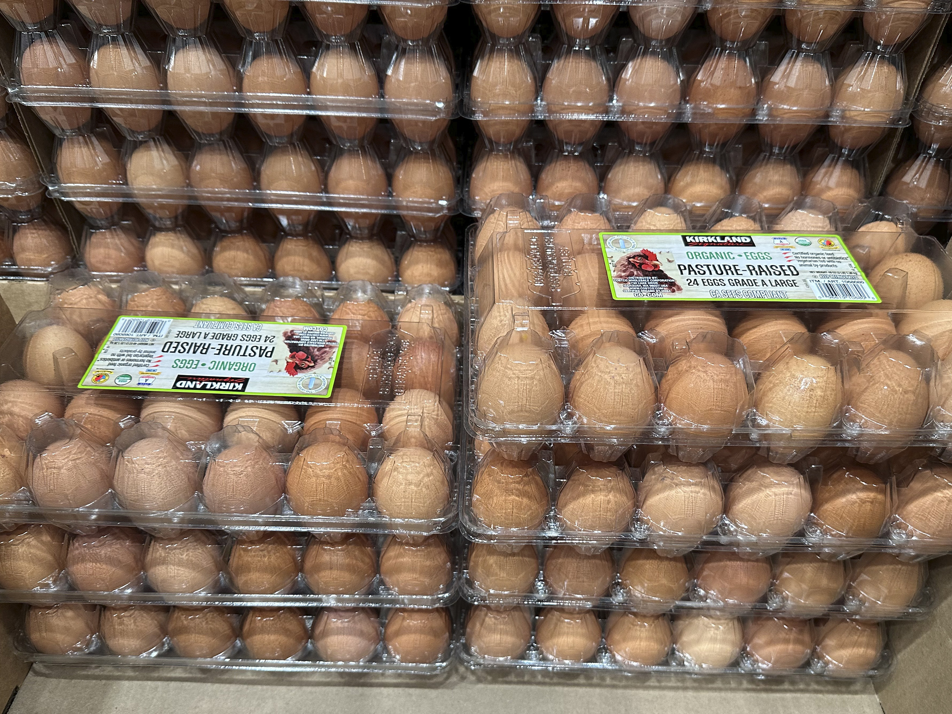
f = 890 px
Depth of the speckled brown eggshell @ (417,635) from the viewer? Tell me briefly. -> The depth is 22.3 inches.
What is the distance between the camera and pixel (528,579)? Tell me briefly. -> Depth: 21.3 inches.
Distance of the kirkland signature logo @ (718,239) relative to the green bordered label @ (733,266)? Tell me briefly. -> 1.0 inches
